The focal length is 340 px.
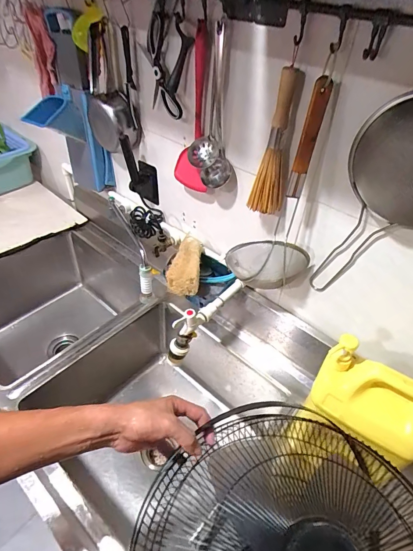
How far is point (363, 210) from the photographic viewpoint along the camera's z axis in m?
0.58

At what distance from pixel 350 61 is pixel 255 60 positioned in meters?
0.17

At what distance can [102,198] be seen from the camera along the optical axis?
3.785 feet

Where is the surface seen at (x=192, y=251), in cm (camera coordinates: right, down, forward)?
(-3.4, -6.1, 84.2)

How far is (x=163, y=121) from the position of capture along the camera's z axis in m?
0.78

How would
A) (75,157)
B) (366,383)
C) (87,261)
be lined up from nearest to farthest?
1. (366,383)
2. (75,157)
3. (87,261)

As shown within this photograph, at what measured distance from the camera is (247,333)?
92.4cm

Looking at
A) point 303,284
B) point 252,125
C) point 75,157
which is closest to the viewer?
point 252,125

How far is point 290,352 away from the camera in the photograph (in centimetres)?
87.6

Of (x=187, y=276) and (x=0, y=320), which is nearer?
(x=187, y=276)

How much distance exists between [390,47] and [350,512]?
66.9 centimetres

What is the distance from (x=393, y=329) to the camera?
673 mm

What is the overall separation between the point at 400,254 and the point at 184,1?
1.931ft

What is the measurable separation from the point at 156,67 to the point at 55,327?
98.2 centimetres

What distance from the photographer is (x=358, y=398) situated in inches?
22.00

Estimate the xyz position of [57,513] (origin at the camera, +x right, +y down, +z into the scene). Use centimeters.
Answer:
(-26.7, 42.5, 60.5)

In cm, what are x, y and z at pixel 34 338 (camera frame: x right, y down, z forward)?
(-63.2, 22.9, 124.2)

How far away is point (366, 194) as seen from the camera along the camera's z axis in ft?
1.85

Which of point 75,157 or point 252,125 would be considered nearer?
point 252,125

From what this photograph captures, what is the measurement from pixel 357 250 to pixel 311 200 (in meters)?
0.13

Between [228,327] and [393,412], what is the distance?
469mm

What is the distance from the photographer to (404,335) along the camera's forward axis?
659 millimetres

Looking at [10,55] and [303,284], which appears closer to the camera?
[303,284]
